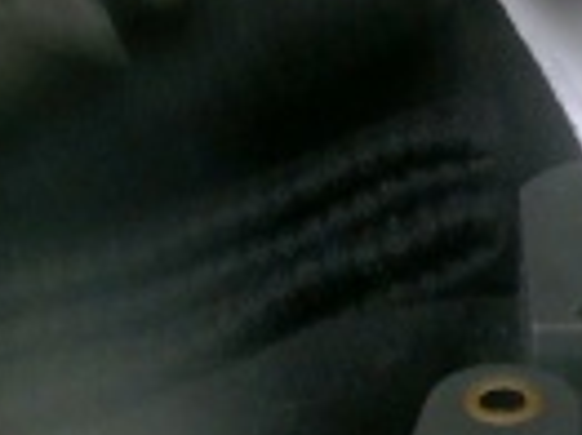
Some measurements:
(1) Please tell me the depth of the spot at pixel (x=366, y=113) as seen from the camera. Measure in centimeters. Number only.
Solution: 9.5
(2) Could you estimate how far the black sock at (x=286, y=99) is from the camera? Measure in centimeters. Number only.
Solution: 9.2
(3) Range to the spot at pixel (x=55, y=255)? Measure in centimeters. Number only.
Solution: 10.1
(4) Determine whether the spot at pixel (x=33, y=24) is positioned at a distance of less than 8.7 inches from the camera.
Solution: yes
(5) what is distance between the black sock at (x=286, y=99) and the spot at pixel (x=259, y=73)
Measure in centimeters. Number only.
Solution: 0.4
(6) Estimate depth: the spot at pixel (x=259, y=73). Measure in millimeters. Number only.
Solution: 89
